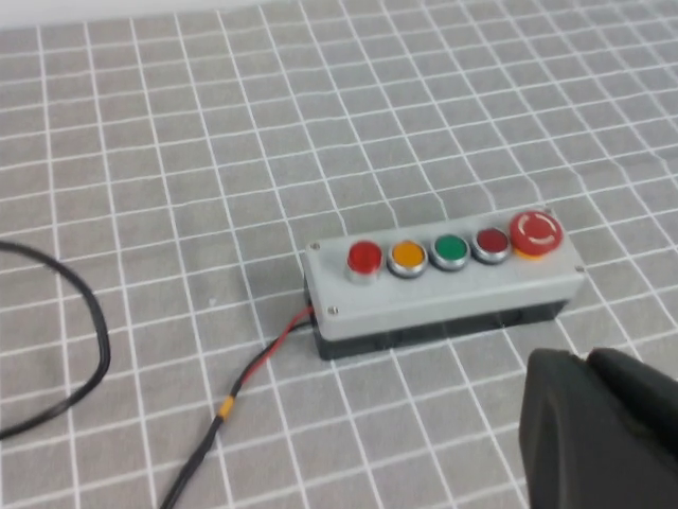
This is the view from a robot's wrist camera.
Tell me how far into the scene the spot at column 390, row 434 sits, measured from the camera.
That's 0.463 m.
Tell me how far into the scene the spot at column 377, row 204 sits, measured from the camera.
That's 0.594 m.
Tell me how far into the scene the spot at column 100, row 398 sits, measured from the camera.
That's 0.467 m.
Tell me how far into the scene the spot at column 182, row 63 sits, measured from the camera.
That's 0.697 m.
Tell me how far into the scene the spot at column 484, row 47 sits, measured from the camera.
That's 0.741 m.
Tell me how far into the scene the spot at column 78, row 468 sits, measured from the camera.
That's 0.437 m.
